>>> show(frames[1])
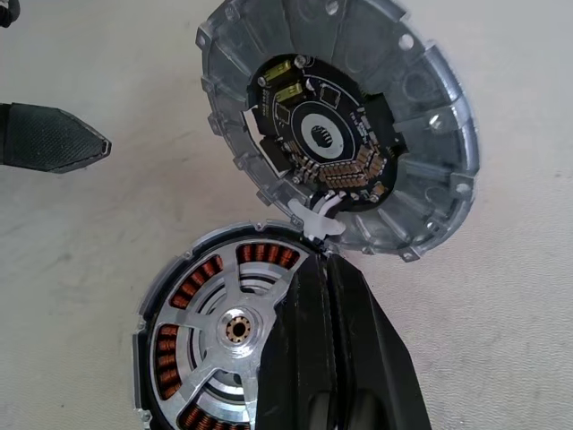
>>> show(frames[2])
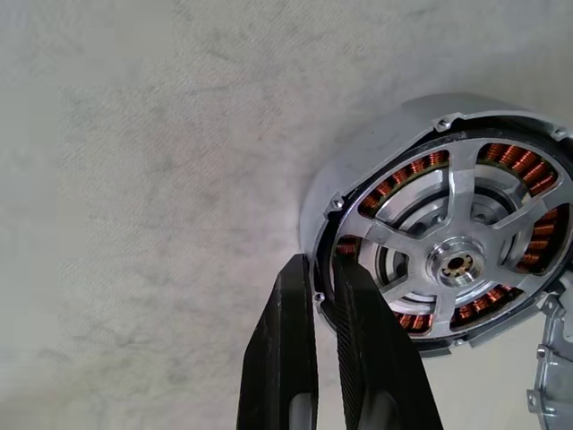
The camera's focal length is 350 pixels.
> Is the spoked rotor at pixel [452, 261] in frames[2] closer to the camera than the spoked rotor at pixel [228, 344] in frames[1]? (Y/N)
Y.
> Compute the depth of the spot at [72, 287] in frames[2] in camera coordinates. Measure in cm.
12.0 cm.
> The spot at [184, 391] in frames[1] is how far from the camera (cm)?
12.4 cm.
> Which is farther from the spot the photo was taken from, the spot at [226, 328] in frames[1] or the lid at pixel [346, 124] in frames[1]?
The spot at [226, 328] in frames[1].
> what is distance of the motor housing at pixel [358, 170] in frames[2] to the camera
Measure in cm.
9.1 cm.
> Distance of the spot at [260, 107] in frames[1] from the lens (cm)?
11.4 cm.
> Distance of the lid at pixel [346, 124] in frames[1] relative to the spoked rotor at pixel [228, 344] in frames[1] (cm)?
8.6 cm.
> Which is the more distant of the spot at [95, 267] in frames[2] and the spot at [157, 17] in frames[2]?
The spot at [95, 267] in frames[2].
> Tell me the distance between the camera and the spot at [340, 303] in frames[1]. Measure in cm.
7.6 cm.
